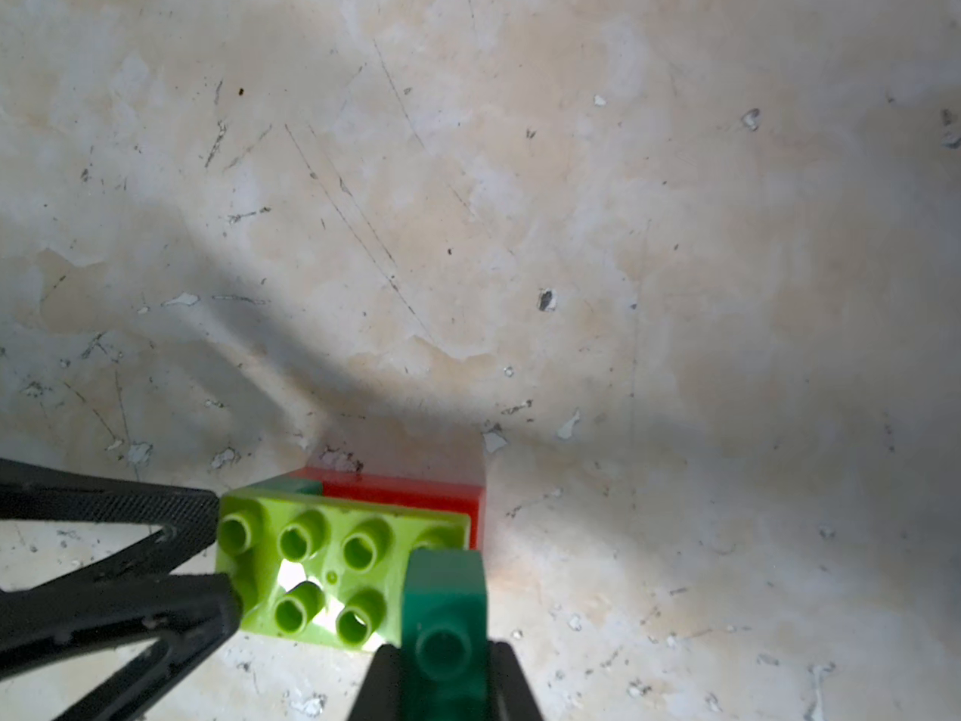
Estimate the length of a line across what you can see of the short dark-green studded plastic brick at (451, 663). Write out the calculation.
Physical span ≈ 1.3 cm
Edges: (404, 663), (488, 663)
Span in the image = 488 - 404 = 84 px
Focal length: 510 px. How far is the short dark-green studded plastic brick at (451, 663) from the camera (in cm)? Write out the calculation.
Depth = focal length × physical span / span in the image = 510 × 1.3 / 84 = 7.9 cm
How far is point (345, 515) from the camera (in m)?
0.116
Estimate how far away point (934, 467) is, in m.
0.145
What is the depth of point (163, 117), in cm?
18.9
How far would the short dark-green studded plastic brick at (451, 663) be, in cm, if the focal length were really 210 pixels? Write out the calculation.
Depth = focal length × physical span / span in the image = 210 × 1.3 / 84 = 3.2 cm
